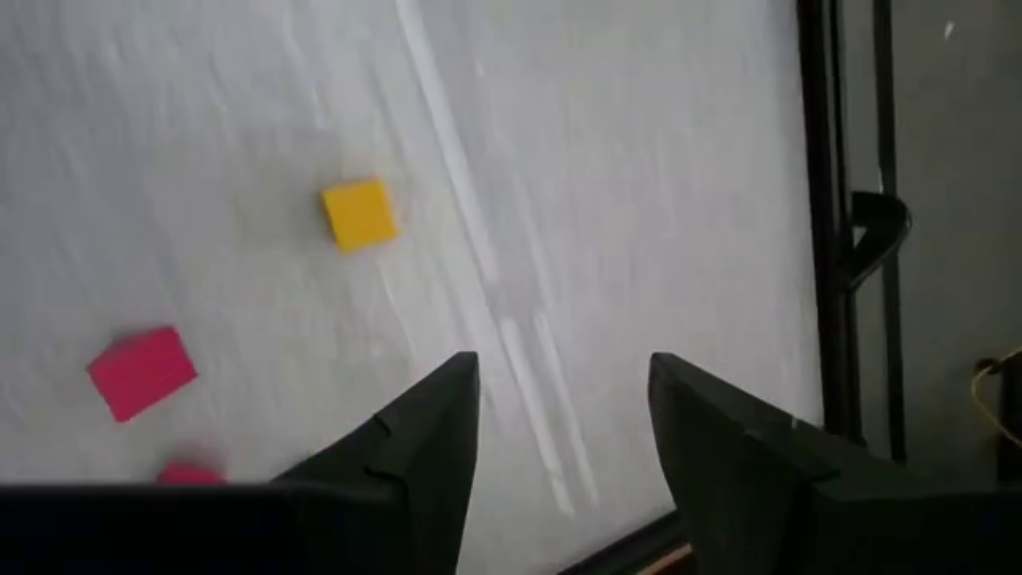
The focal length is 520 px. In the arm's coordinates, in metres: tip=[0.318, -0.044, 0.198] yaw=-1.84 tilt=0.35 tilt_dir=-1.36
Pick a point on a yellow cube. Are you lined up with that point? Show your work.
Yellow cube: pixel (358, 214)
Going straight down, the gripper lands at: (414, 251)
Offset right in the image: about -0.033 m
Offset up in the image: about 0.024 m
Image right, in the arm's axes = (cos(yaw), sin(yaw)) = (cos(-1.84), sin(-1.84)) = (-0.266, -0.964)
Image up, in the arm's axes = (-sin(yaw), cos(yaw)) = (0.964, -0.266)
Move = offset right * image right + offset up * image up = -0.033 * (-0.266, -0.964) + 0.024 * (0.964, -0.266) = (0.032, 0.025) m
Target = tip + move = (0.318, -0.044) + (0.032, 0.025) = (0.350, -0.019) m
Length of the move = sqrt(0.032^2 + 0.025^2) = 0.041 m
Lined up (within 0.02 m)? 0.041 >= 0.02, so no
